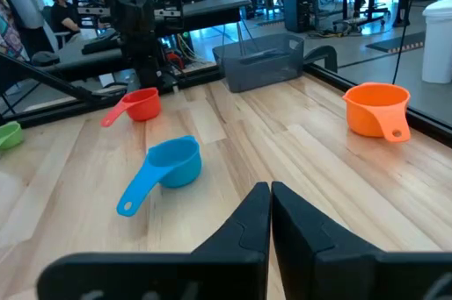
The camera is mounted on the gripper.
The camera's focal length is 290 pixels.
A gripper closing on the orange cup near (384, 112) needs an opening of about 7.7 centimetres.
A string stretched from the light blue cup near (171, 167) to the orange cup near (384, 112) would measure 27.8 centimetres.
